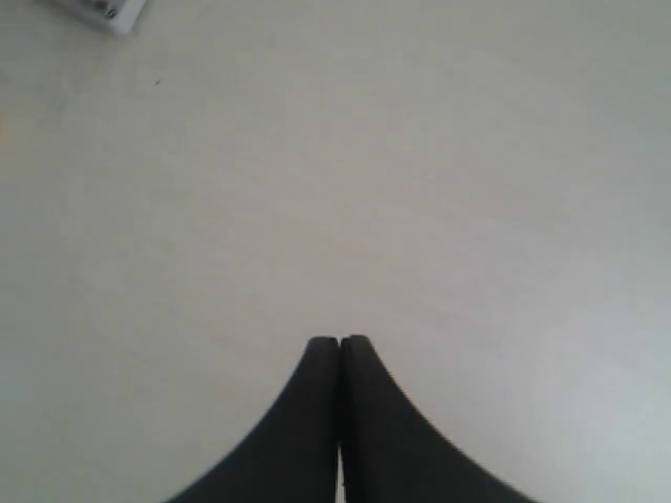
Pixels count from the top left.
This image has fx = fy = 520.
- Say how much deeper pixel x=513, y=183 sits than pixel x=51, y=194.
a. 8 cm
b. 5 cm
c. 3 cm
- b
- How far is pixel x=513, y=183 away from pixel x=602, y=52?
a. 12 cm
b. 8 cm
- a
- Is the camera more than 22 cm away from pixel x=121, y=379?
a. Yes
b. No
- a
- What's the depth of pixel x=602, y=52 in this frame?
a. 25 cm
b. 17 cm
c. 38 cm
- c
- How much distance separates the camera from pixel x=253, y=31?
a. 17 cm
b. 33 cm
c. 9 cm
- b
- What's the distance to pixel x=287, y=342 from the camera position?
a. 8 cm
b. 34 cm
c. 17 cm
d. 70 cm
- b
